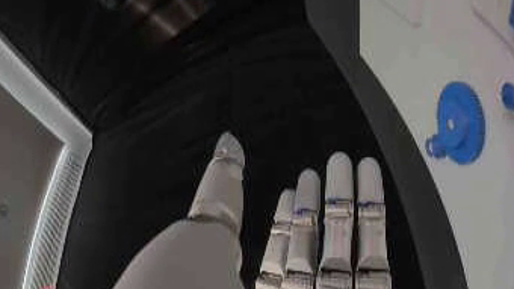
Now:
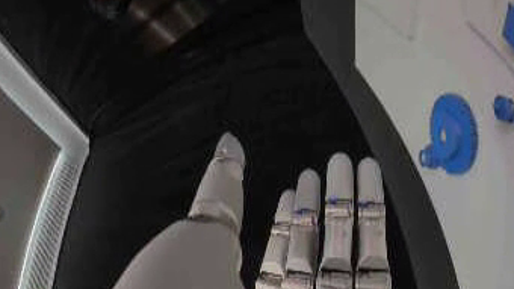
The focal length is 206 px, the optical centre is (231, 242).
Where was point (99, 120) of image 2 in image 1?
[101, 115]
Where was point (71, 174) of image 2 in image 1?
[75, 170]
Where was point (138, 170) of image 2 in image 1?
[141, 164]
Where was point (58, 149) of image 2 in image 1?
[61, 144]
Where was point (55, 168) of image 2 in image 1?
[58, 164]
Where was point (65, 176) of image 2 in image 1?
[69, 172]
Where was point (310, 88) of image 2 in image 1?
[314, 79]
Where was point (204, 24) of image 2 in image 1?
[206, 17]
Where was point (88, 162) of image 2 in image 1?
[91, 157]
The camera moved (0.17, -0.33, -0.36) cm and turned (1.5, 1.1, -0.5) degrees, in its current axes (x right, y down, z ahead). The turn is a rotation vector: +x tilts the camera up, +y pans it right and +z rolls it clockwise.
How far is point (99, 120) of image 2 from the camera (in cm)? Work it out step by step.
Match in image 1: (101, 115)
Lens distortion: too large to triangulate
Depth ≈ 140.2 cm
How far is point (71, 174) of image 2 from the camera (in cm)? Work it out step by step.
Match in image 1: (75, 170)
Lens distortion: too large to triangulate
Depth ≈ 137.9 cm
